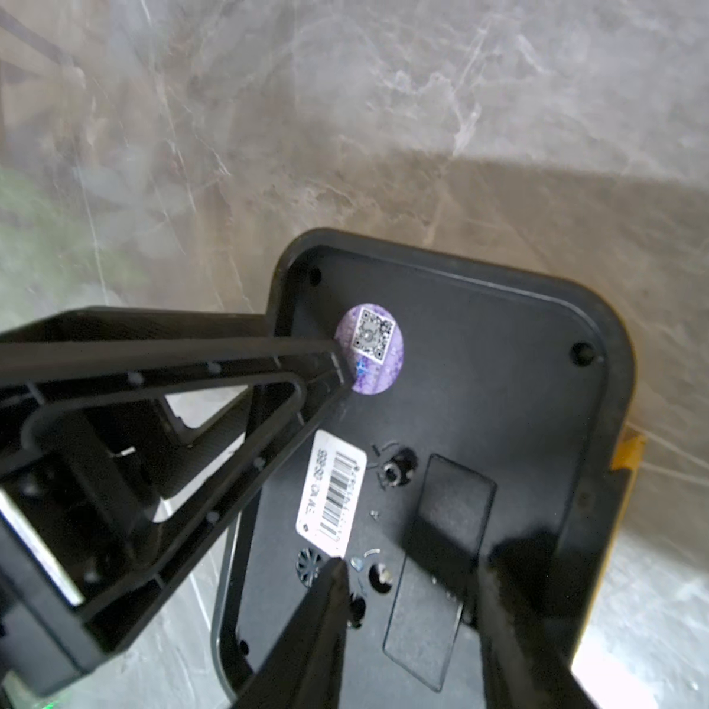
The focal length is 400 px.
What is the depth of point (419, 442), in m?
0.103
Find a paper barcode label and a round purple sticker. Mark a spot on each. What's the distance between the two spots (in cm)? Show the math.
Paper barcode label: at (335, 474), depth ≈ 11.6 cm
Round purple sticker: at (371, 341), depth ≈ 10.9 cm
Difference across the image ≈ 3.7 cm
Depth difference = 11.6 - 10.9 = 0.7 cm
Distance = sqrt(difference across the image^2 + depth difference^2) = sqrt(3.7^2 + 0.7^2) = 3.8 cm
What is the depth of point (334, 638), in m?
0.080
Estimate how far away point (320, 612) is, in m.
0.075
